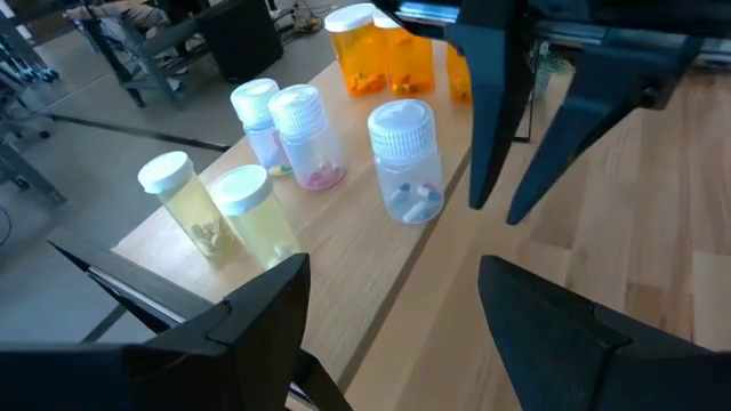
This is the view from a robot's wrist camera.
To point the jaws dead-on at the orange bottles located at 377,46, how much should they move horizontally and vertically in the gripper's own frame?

left by 0.3 cm; up by 7.8 cm

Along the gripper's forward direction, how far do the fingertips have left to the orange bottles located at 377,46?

~24.4 cm

